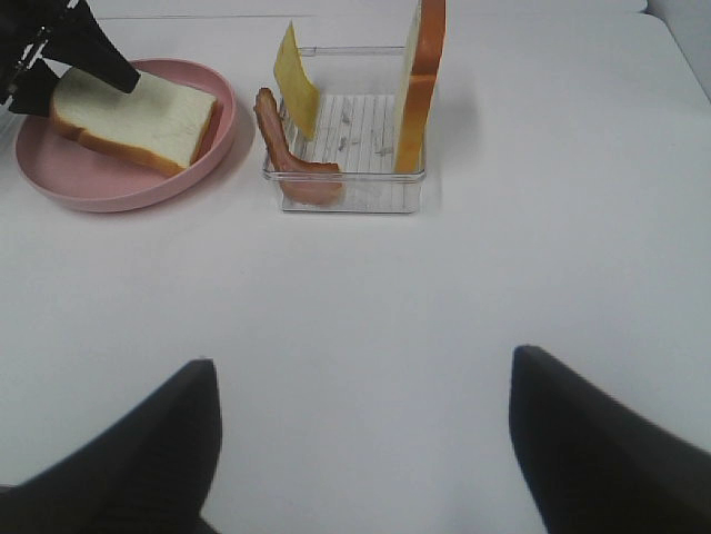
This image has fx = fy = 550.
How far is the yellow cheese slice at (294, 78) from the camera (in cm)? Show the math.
Actual size ≈ 8.9 cm
Opposite edges: (281, 45), (315, 132)
Apparent size = √((315 - 281)² + (132 - 45)²) = 93 px
Depth = focal length · actual size / apparent size = 550 · 8.9 / 93 = 52.6 cm
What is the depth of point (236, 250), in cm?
45.8
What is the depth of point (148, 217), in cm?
48.8
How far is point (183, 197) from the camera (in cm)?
50.2
